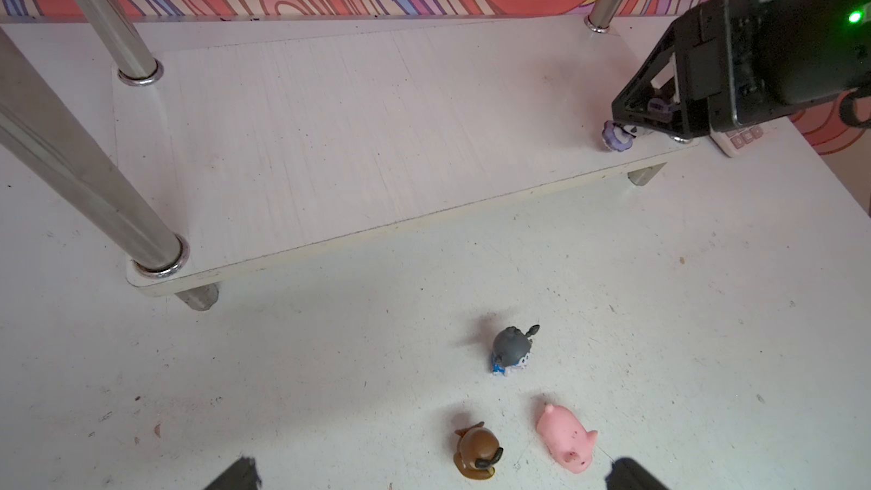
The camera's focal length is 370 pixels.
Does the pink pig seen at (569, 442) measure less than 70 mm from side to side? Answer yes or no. yes
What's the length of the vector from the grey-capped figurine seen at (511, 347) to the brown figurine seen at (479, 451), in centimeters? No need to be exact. 7 cm
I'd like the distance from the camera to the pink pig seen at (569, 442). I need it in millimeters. 266 mm
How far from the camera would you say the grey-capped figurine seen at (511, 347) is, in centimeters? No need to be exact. 27 cm
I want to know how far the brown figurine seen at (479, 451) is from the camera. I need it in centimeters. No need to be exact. 24 cm
